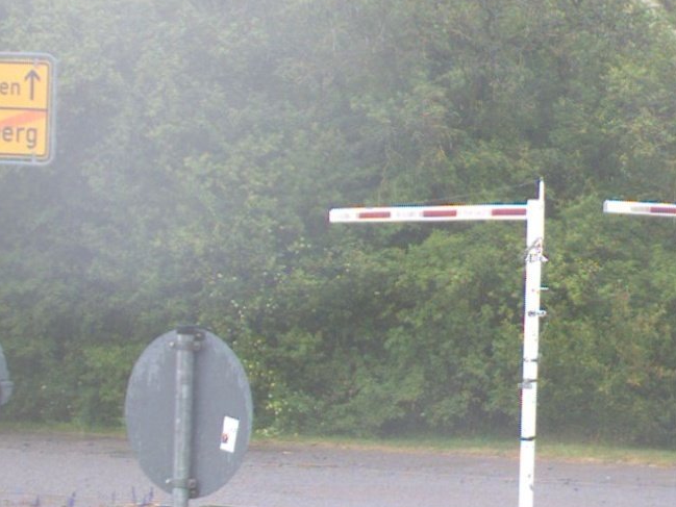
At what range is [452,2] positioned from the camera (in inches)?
1617

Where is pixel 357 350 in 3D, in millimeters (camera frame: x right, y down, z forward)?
(236, 1117, 41570)

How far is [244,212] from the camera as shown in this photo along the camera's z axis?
136 ft

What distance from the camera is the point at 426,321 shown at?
41265mm

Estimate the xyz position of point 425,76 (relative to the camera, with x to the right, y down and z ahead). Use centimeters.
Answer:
(103, -207, 4203)

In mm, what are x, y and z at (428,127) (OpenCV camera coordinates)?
(1059, -1469, 41937)

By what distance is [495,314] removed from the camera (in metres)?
40.5

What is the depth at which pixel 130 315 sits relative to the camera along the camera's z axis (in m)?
42.5

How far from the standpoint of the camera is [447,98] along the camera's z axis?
41.4 m

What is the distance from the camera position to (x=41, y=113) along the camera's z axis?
2220 centimetres

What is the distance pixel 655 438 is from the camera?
1517 inches

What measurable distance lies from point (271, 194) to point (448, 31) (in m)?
2.85

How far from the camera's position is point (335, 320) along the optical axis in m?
41.4
